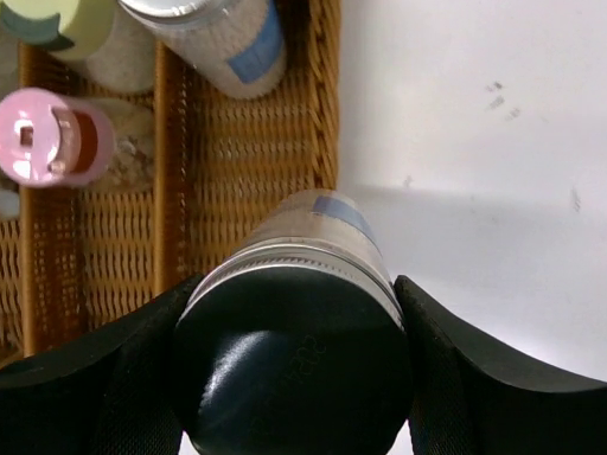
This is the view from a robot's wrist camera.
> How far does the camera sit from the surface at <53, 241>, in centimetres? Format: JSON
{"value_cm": 31.5}
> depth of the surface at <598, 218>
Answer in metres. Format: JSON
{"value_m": 0.317}
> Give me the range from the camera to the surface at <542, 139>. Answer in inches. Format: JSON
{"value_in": 12.4}
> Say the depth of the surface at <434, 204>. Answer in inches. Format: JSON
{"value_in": 12.8}
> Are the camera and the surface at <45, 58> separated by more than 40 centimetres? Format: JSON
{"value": false}
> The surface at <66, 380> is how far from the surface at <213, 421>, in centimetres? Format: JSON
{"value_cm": 4.2}
